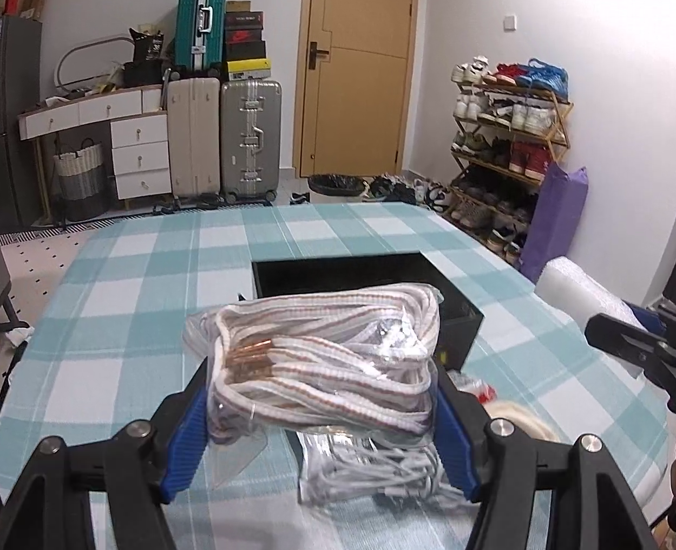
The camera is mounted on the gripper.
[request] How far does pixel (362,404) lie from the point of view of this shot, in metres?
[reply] 0.090 metres
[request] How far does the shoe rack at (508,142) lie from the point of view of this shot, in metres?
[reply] 1.508 metres
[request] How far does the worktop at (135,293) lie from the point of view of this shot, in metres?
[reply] 0.351 metres
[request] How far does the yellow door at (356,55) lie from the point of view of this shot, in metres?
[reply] 2.106 metres
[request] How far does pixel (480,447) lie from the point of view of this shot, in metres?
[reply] 0.070 metres
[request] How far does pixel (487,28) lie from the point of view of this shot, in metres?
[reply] 1.524 metres
